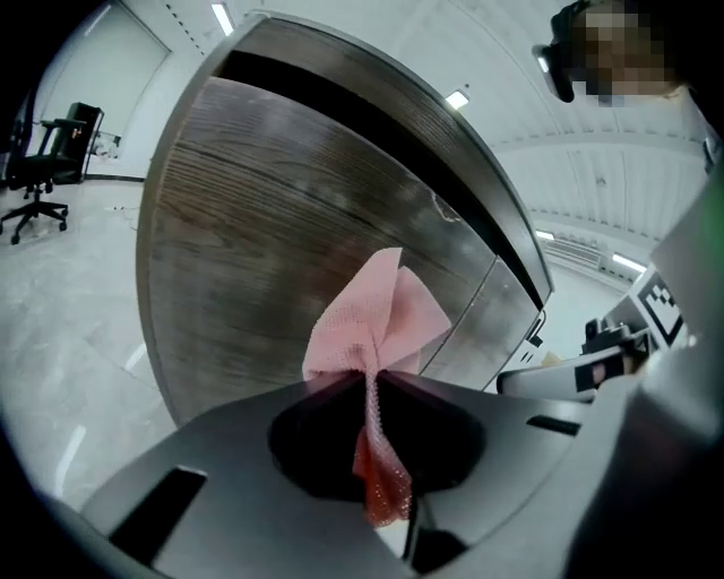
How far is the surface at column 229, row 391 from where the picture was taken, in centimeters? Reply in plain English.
About 16.3 centimeters.
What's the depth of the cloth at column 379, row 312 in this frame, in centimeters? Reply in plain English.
I'd say 11.4 centimeters.
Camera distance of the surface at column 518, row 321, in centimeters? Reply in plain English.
33.0 centimeters.
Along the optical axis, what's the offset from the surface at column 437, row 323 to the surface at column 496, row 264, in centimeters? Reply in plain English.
9.3 centimeters more distance.
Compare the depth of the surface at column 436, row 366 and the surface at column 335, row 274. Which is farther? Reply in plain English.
It would be the surface at column 436, row 366.
